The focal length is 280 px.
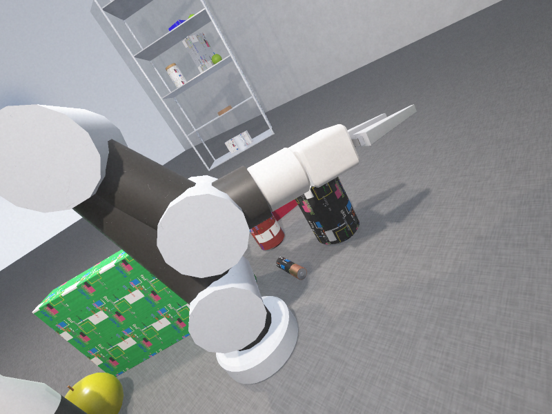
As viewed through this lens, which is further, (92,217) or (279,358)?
(279,358)

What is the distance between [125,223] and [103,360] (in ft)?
1.200

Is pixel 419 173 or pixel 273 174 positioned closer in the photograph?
pixel 273 174

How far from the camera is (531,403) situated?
0.215m

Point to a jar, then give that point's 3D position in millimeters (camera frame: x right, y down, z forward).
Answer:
(329, 212), at (90, 10, 471)

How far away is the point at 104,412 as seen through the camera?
0.391 m

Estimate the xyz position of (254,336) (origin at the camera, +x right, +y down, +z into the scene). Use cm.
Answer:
(-2.5, 15.5, 33.3)

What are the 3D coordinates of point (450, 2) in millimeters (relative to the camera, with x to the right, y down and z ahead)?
(1181, -1382, 1885)

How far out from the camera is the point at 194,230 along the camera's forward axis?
27.0 cm

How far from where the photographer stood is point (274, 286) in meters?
0.494

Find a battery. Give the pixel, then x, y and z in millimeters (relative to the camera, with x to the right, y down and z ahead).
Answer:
(291, 268), at (27, 105, 479)

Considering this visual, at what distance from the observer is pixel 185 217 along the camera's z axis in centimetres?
26.4

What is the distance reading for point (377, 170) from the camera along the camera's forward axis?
0.668m

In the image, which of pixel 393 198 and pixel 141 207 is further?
pixel 393 198

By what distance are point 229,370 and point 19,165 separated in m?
0.306

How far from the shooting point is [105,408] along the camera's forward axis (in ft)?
1.289

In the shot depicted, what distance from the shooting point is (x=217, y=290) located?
304 millimetres

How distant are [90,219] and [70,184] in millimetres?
45

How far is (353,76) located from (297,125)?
0.893 m
